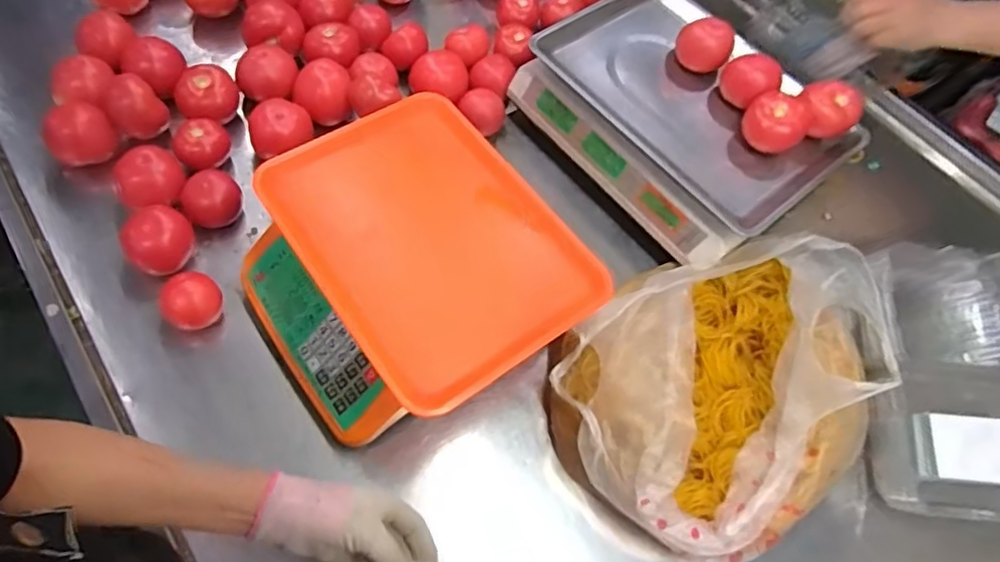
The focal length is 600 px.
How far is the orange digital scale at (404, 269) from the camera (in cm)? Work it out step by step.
Opposite edges: (273, 346), (519, 175)
True span ≈ 30.0 cm
Span in pixels = √((519 - 273)² + (346 - 175)²) = 300 px
Depth = focal length · true span / span in pixels = 600 · 30.0 / 300 = 60.0 cm
